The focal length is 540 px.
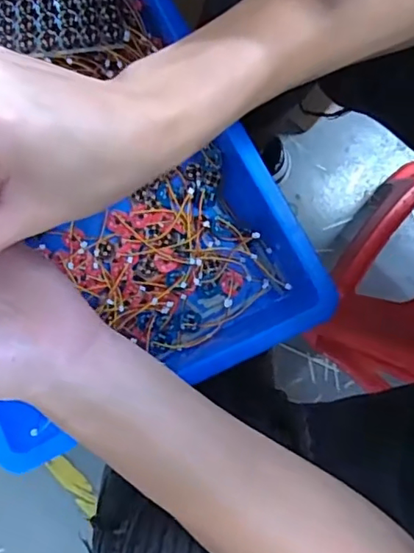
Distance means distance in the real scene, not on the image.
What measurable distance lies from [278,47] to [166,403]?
0.188 m

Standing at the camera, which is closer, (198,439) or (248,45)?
(248,45)

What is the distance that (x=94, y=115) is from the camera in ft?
0.689

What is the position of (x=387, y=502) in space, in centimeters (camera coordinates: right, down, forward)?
(10.0, 12.5, 34.7)

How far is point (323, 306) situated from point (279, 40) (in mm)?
237

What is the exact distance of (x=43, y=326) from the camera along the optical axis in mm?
266

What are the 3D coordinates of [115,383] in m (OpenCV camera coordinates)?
(-0.048, 0.053, 0.284)

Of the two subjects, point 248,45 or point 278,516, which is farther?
point 278,516

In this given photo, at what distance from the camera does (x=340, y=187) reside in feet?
3.180

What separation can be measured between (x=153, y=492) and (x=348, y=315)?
576 mm

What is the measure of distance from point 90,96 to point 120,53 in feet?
0.887

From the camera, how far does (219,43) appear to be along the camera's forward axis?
24.0 centimetres

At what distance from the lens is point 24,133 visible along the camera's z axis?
7.36 inches

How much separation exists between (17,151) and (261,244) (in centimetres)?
33.5

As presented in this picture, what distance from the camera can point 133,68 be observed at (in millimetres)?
245

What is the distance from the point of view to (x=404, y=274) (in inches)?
38.79

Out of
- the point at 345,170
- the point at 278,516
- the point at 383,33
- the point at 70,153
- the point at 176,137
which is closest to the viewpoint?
the point at 70,153

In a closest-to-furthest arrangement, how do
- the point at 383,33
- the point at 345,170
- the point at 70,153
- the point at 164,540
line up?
the point at 70,153 → the point at 383,33 → the point at 164,540 → the point at 345,170

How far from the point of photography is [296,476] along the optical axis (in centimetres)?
31.8

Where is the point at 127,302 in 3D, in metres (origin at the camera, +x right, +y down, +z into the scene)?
(-0.072, 0.022, 0.485)

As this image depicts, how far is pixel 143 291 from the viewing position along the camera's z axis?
0.485 metres

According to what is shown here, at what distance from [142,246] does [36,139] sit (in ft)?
0.972

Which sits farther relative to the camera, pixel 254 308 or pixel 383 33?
pixel 254 308
